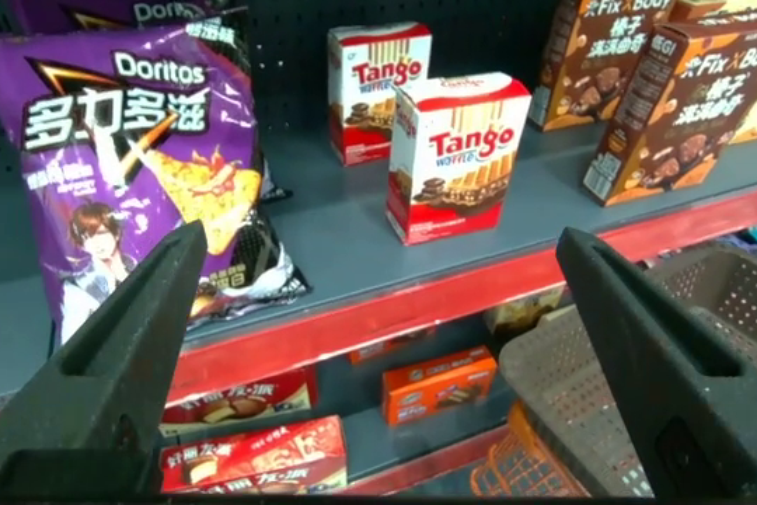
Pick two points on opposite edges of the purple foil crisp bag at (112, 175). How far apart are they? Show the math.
Physical size: about 15.9 cm
Endpoints: (29, 199), (255, 136)
Apparent size = sqrt((255 - 29)^2 + (199 - 136)^2) = 235 px
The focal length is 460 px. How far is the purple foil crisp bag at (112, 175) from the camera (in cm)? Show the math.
Depth = focal length * physical size / apparent size = 460 * 15.9 / 235 = 31.1 cm
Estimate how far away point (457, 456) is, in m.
0.74
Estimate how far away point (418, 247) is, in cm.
43.5
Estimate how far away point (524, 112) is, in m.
0.37
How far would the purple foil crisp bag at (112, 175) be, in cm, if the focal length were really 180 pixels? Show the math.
Depth = focal length * physical size / apparent size = 180 * 15.9 / 235 = 12.2 cm
